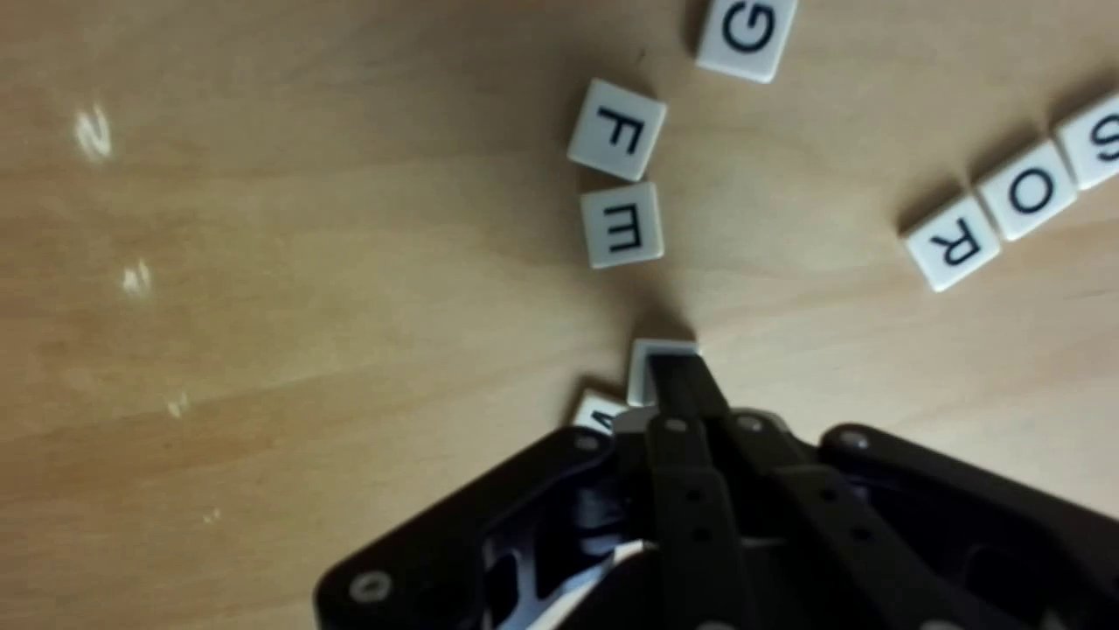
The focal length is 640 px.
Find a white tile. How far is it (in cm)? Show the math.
Location: (619, 123)
Edges: (603, 170), (630, 91)
Size in the image = √((630 − 603)² + (170 − 91)²) = 83 px
Real size ≈ 1.8 cm
Depth = focal length × real size ÷ size in the image = 640 × 1.8 ÷ 83 = 13.9 cm
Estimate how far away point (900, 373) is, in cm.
17.8
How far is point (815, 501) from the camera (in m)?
0.096
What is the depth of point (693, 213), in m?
0.160
